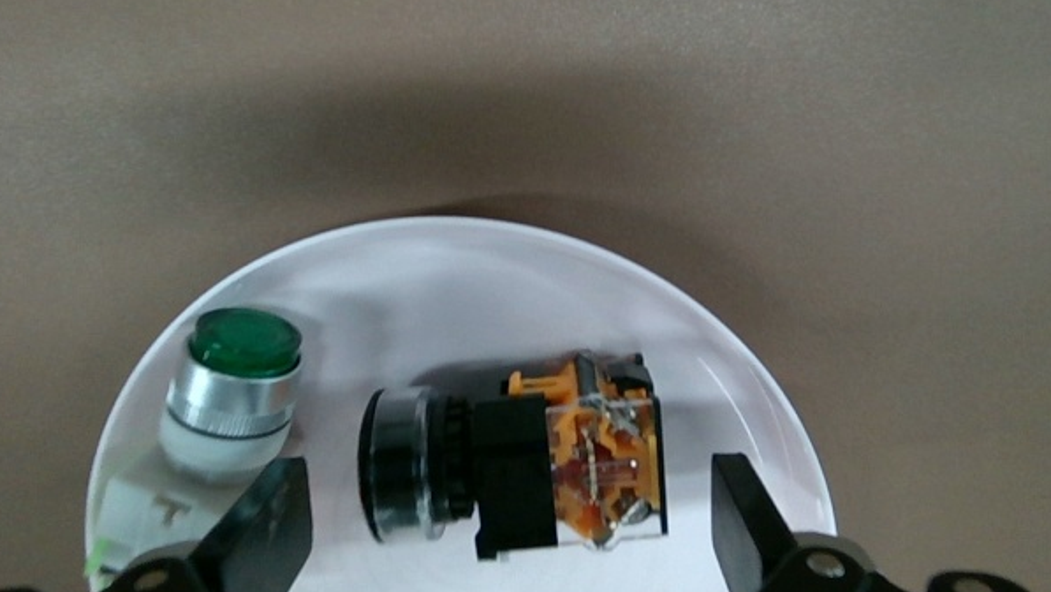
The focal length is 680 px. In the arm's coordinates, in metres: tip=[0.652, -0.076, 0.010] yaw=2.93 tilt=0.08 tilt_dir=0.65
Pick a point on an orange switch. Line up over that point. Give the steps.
Orange switch: pixel (518, 451)
Where the gripper would land: (510, 467)
Offset right in the image ≈ 0.003 m
Offset up in the image ≈ 0.010 m
Image right, in the arm's axes = (cos(yaw), sin(yaw)) = (cos(2.93), sin(2.93)) = (-0.978, 0.210)
Image up, in the arm's axes = (-sin(yaw), cos(yaw)) = (-0.210, -0.978)
Move = offset right × image right + offset up × image up = 0.003 × (-0.978, 0.210) + 0.010 × (-0.210, -0.978) = (-0.005, -0.009) m
Goal = tip + move = (0.652, -0.076) + (-0.005, -0.009) = (0.647, -0.085) m
Length of the move = √((-0.005)² + (-0.009)²) = 0.010 m
Already lined up (within 0.02 m)? 0.010 < 0.02, so yes
